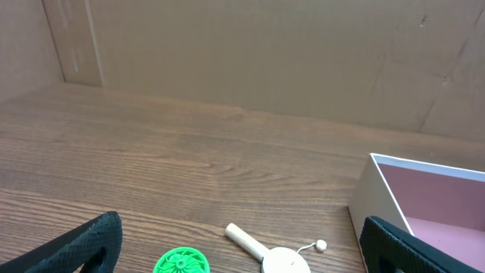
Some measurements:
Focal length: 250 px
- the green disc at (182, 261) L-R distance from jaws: left 57 mm
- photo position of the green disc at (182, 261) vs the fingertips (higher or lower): lower
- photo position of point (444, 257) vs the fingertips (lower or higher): lower
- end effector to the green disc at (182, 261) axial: 85 mm
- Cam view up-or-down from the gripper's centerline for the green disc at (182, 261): down
